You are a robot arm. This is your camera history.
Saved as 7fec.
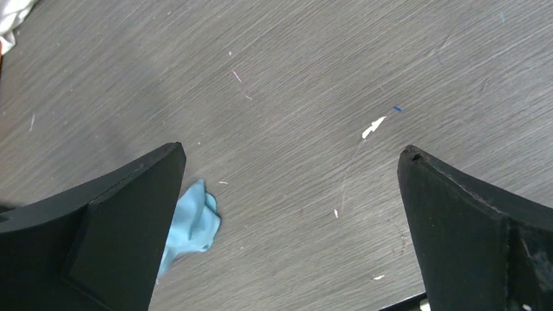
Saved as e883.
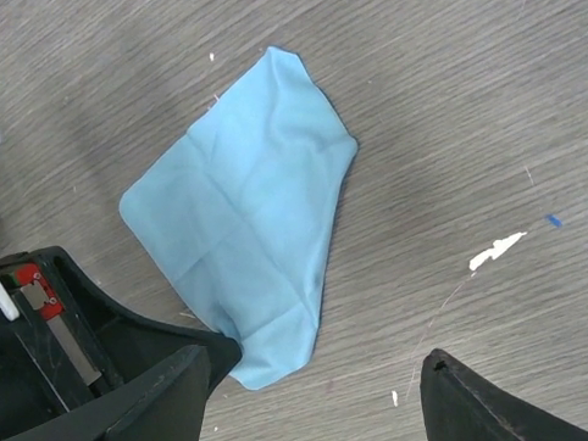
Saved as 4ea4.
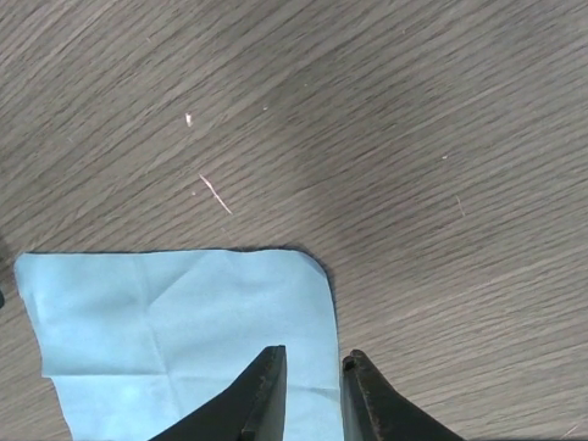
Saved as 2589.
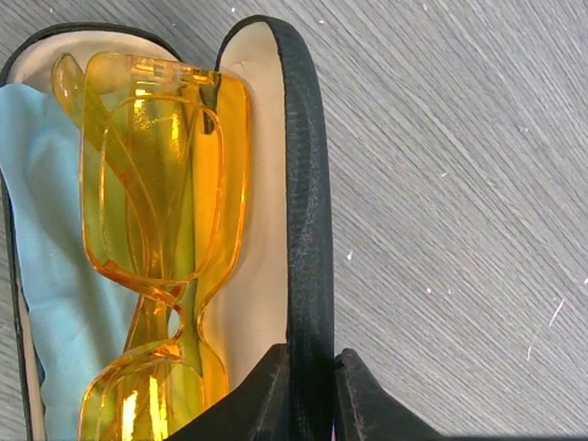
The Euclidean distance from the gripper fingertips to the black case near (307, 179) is 54 millimeters.
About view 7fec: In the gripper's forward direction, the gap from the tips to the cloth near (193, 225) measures 75 millimeters.
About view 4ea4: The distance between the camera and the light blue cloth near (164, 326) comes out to 206 millimeters.
